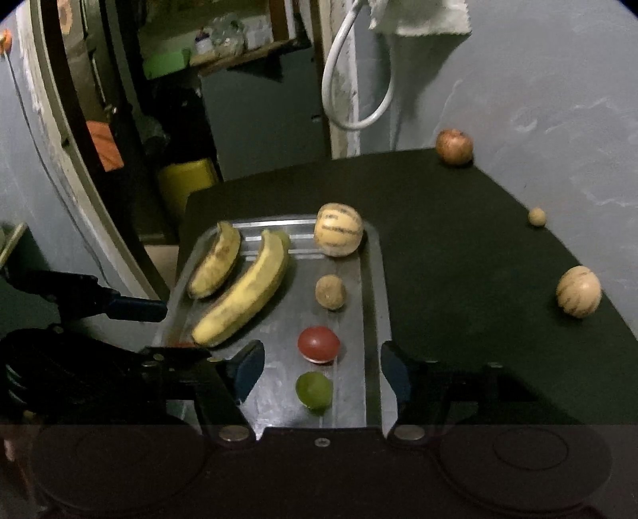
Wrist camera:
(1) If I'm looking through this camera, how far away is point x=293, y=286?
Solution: 0.294 meters.
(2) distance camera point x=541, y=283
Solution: 0.266 meters.
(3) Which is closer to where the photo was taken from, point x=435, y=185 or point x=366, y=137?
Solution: Point x=435, y=185.
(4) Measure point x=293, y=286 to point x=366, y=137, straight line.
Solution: 0.592 meters.
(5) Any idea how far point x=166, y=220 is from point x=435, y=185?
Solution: 1.460 meters.
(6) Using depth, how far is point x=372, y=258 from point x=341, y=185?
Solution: 0.172 meters.
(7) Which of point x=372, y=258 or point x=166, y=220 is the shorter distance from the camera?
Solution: Point x=372, y=258.
